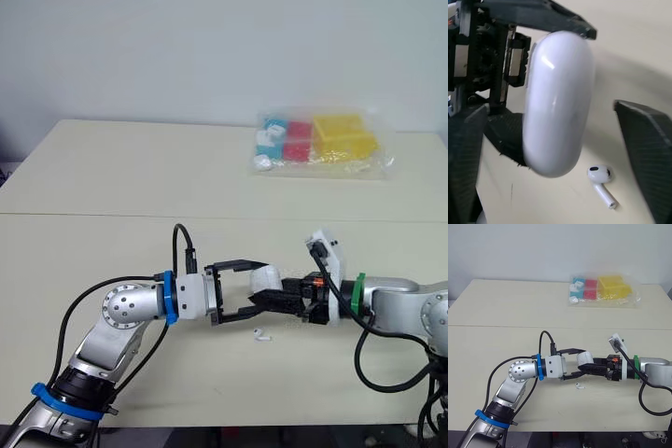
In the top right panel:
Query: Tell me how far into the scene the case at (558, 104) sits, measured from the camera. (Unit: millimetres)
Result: 73
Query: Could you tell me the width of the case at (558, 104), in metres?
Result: 0.023
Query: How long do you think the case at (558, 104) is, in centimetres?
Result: 5.4
